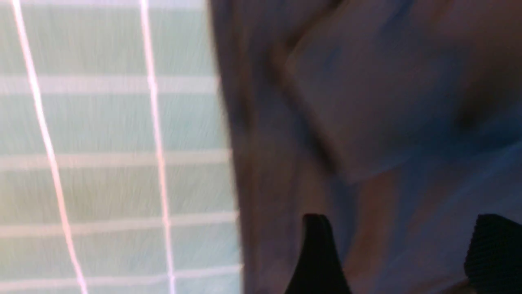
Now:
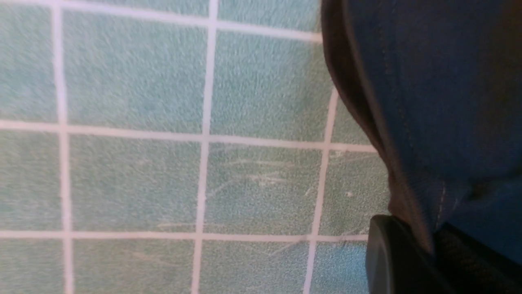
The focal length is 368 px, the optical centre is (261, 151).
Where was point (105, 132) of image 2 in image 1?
[112, 280]
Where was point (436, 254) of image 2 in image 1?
on the gripper
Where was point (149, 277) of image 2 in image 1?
out of view
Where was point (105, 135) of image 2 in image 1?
[112, 281]
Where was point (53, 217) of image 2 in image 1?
out of view
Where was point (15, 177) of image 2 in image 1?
out of view
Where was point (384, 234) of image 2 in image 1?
on the gripper
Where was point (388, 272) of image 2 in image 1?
on the gripper
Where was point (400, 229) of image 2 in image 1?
on the gripper
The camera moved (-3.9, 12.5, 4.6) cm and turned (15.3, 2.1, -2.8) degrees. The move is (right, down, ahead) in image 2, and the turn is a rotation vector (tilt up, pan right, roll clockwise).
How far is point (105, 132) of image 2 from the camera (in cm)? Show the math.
In image 1: (112, 280)
Lens distortion: small
Without the rotation = (112, 280) rotated by (-15.3, -2.1, 2.8) degrees = (63, 399)
Parallax in y = 399 - 132 = 267 px
Pixels from centre = 399 - 151 = 248 px
Depth = (focal length * move down - pixels from centre * move ahead) / parallax = (368 * 12.5 - 248 * 4.6) / 267 = (4600 - 1140.8) / 267 = 3459.2 / 267 = 13.0 cm
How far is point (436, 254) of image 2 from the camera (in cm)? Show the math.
In image 1: it moves with the camera, so can't triangulate
Estimated depth ≈ 9.5 cm
